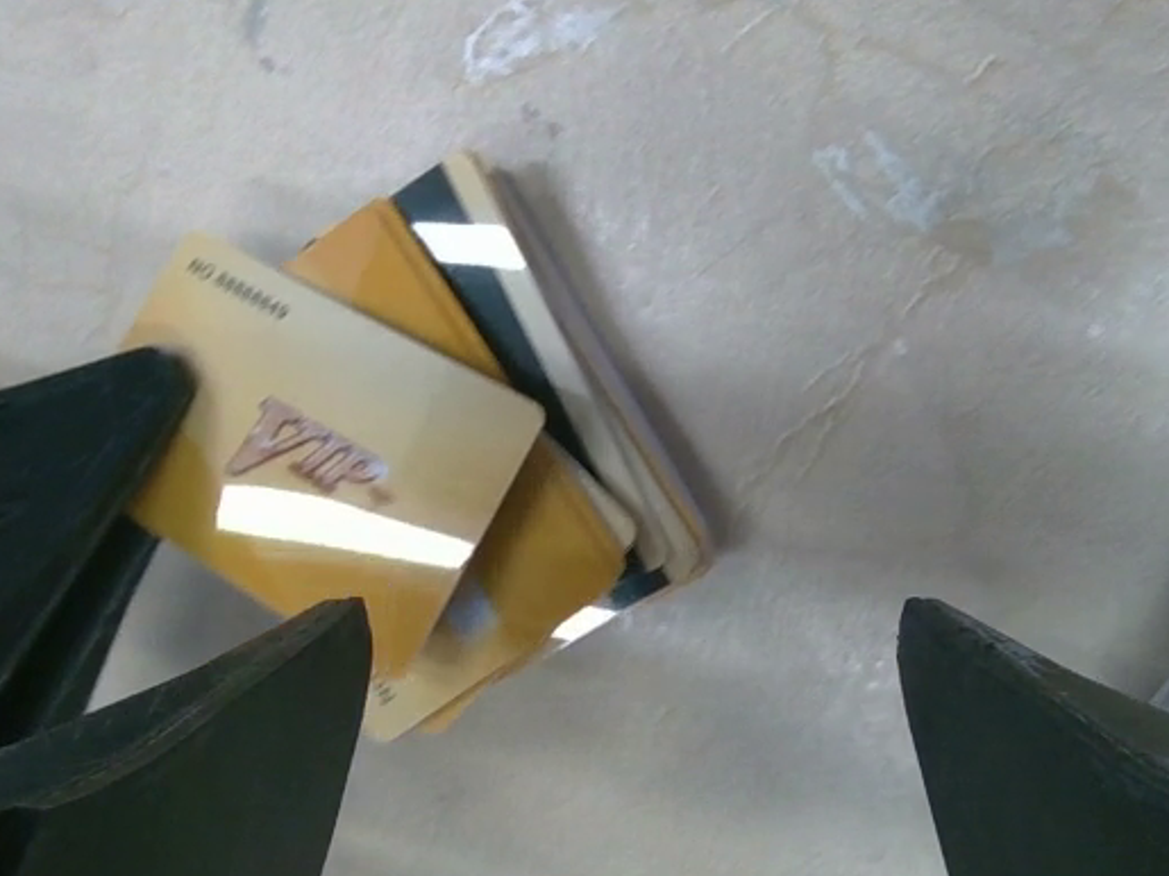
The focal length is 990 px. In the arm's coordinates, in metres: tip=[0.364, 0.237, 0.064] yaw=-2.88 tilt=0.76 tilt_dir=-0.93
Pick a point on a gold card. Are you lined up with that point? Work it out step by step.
Gold card: at (346, 455)
Where the gripper would land if it went straight down: (701, 572)
Offset right in the picture ≈ -0.059 m
Offset up in the picture ≈ 0.023 m
Picture right, in the arm's axes = (cos(yaw), sin(yaw)) = (cos(-2.88), sin(-2.88)) = (-0.966, -0.259)
Picture up, in the arm's axes = (-sin(yaw), cos(yaw)) = (0.259, -0.966)
Move = offset right × picture right + offset up × picture up = -0.059 × (-0.966, -0.259) + 0.023 × (0.259, -0.966) = (0.063, -0.007) m
Goal = tip + move = (0.364, 0.237) + (0.063, -0.007) = (0.427, 0.230) m
Length of the move = √(0.063² + (-0.007)²) = 0.063 m
Lined up (within 0.02 m)? 0.063 ≥ 0.02, so no
